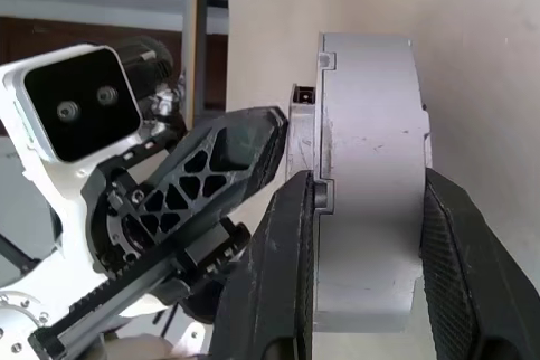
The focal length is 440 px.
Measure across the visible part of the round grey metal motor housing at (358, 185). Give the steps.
True size ~ 7.3 cm
Opposite edges: (358, 35), (358, 331)
Apparent size = 331 - 35 = 296 px
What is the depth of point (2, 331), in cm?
20.5
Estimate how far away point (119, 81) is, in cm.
17.5
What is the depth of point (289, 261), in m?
0.069
